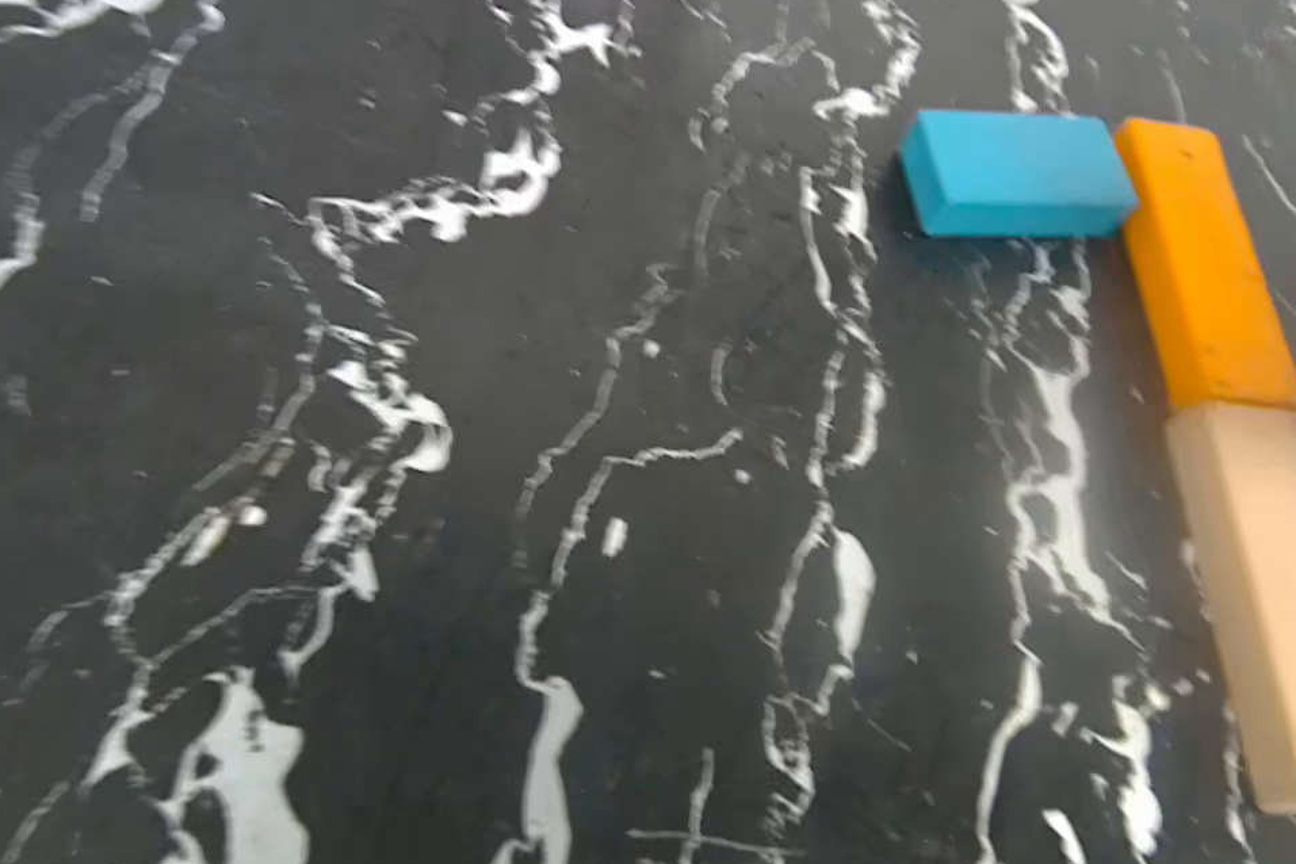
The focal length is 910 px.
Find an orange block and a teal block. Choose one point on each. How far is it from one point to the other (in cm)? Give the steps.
Orange block: at (1224, 354), depth ≈ 23.7 cm
Teal block: at (998, 174), depth ≈ 24.7 cm
Offset in the image plane ≈ 7.2 cm
Depth offset = 24.7 − 23.7 = 1.0 cm
Straight-line distance = √(offset in the image plane² + depth offset²) = √(7.2² + 1.0²) = 7.3 cm
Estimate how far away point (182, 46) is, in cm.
22.8
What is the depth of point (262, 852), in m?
0.160
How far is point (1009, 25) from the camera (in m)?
0.297
